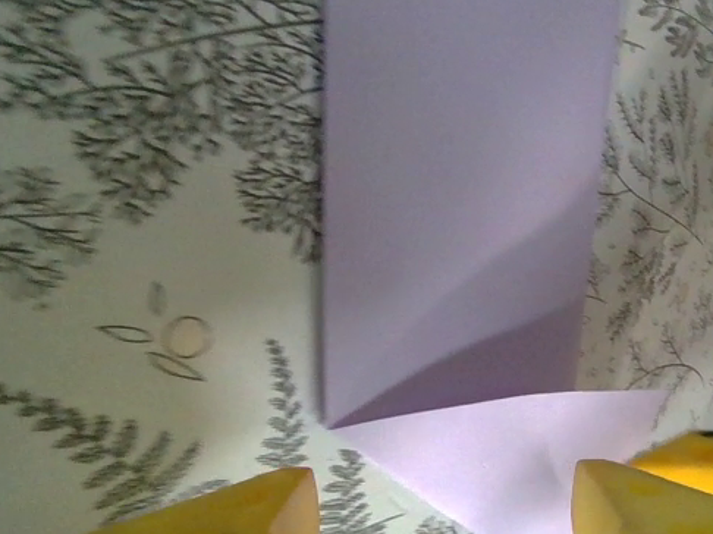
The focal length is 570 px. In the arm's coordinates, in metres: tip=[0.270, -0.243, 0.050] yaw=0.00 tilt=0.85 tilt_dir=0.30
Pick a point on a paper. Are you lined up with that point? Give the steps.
Paper: at (470, 47)
Spot straight below the gripper: (317, 425)
Gap right in the picture: about 0.045 m
Gap up in the picture: about 0.078 m
Picture right, in the arm's axes = (cos(yaw), sin(yaw)) = (cos(0.00), sin(0.00)) = (1.000, 0.000)
Picture up, in the arm's axes = (-sin(yaw), cos(yaw)) = (0.000, 1.000)
Move = gap right * picture right + gap up * picture up = 0.045 * (1.000, 0.000) + 0.078 * (0.000, 1.000) = (0.045, 0.078) m
Target = tip + move = (0.270, -0.243) + (0.045, 0.078) = (0.315, -0.165) m
Distance to move = sqrt(0.045^2 + 0.078^2) = 0.090 m
Lined up (within 0.02 m)? 0.090 >= 0.02, so no
